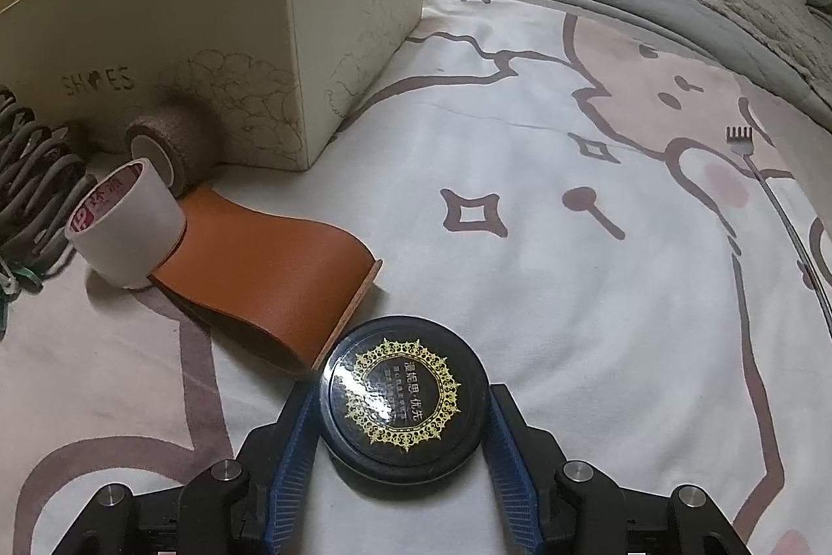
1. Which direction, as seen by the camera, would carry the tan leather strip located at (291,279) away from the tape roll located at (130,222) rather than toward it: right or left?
right
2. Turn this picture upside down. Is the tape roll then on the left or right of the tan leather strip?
right
